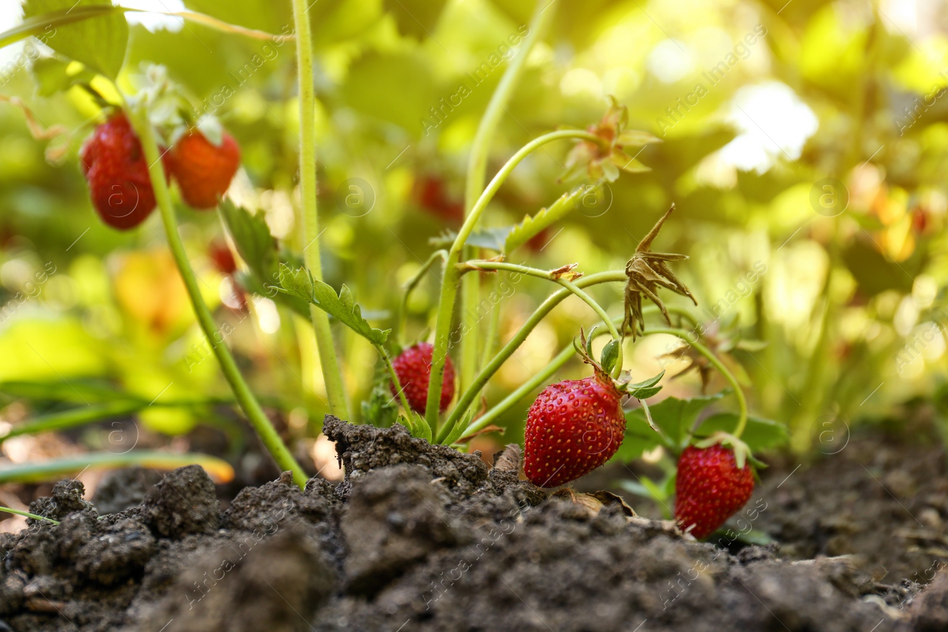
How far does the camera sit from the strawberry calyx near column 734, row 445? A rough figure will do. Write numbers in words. ten inches
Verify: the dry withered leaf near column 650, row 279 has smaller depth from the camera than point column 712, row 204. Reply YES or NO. YES
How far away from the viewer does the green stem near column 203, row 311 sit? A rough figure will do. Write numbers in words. ten inches
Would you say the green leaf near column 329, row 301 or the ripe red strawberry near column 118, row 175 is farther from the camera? the ripe red strawberry
